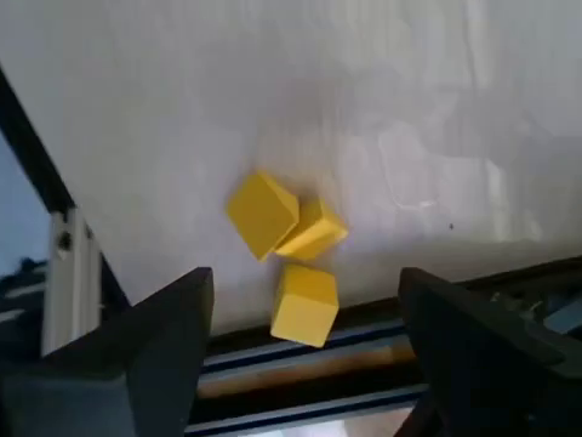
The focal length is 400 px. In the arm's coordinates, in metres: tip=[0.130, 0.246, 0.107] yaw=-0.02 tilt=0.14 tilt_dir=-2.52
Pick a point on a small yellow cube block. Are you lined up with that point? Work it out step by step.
Small yellow cube block: at (318, 232)
Where the gripper would land: (319, 161)
Error right in the image ≈ 0.001 m
Error up in the image ≈ -0.033 m
Image right, in the arm's axes = (cos(yaw), sin(yaw)) = (cos(-0.02), sin(-0.02)) = (1.000, -0.020)
Image up, in the arm's axes = (-sin(yaw), cos(yaw)) = (0.020, 1.000)
Move = error right × image right + error up × image up = 0.001 × (1.000, -0.020) + (-0.033) × (0.020, 1.000) = (0.000, -0.033) m
Target = tip + move = (0.130, 0.246) + (0.000, -0.033) = (0.130, 0.213) m
Length of the move = √(0.000² + (-0.033)²) = 0.033 m
Lined up (within 0.02 m)? 0.033 ≥ 0.02, so no
